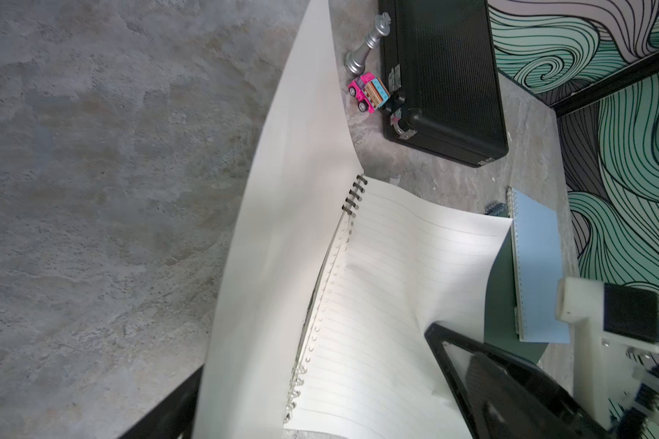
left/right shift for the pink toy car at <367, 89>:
26 mm right
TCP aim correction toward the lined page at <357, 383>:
11 mm right; 157 mm down
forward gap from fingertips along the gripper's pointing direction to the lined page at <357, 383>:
91 mm
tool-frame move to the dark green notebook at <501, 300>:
262 mm right; 209 mm down; 255 mm forward
